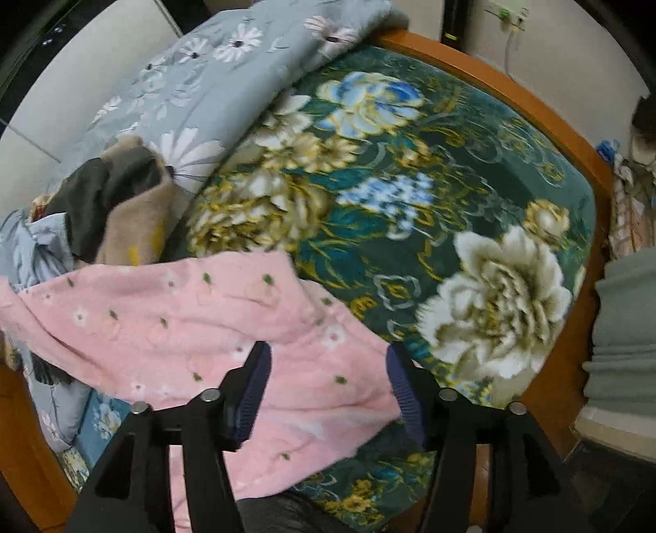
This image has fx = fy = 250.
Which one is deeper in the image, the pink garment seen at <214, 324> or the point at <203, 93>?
point at <203, 93>
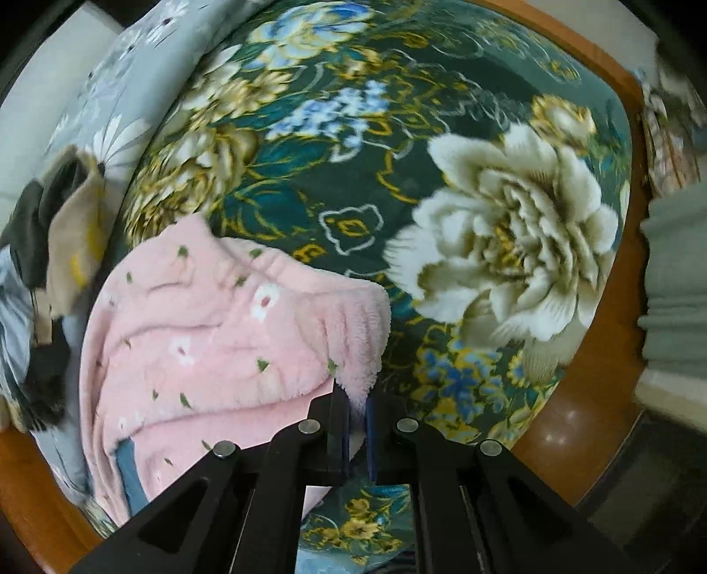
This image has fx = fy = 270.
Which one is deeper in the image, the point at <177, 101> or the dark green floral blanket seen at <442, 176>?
point at <177, 101>
